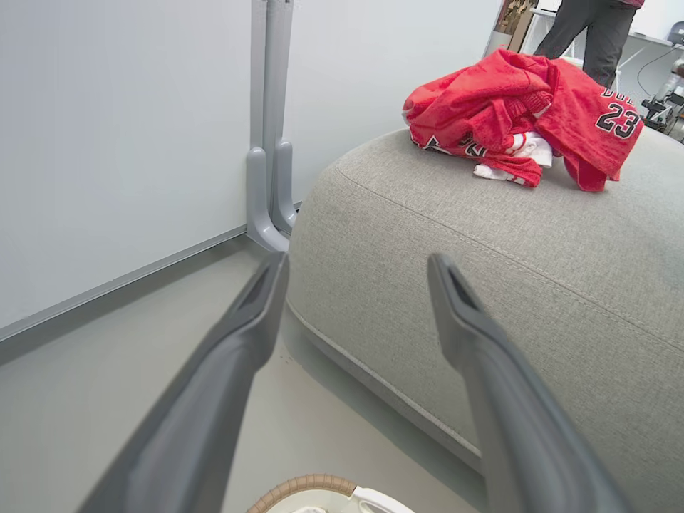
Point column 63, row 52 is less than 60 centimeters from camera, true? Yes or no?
Yes

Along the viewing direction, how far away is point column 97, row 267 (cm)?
About 51.9 centimeters

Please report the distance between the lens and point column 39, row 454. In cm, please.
About 37.2 centimeters

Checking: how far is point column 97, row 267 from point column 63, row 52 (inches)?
About 11.3 inches

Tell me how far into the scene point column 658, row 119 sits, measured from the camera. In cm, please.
About 187.7 centimeters

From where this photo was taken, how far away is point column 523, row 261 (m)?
About 0.315 meters

